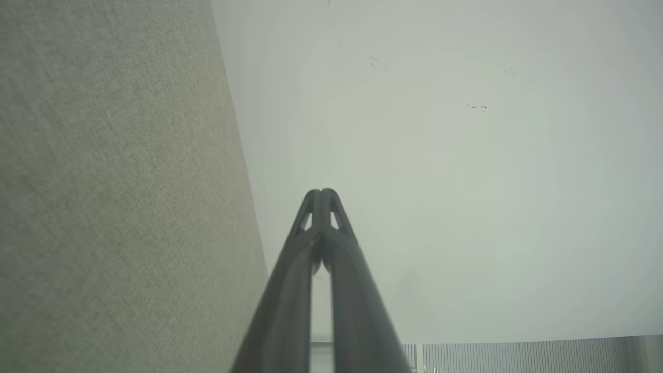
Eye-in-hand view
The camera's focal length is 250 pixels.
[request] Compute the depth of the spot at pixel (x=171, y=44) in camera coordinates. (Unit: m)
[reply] Roughly 0.219 m.
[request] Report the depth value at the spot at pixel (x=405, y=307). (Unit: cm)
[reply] Somewhere near 87.2 cm.
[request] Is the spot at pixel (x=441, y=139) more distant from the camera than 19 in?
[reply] yes
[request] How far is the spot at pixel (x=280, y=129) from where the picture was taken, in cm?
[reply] Approximately 60.8 cm.
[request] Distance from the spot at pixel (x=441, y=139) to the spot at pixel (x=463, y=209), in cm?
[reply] roughly 22.5 cm
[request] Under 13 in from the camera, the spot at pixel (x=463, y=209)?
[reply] no
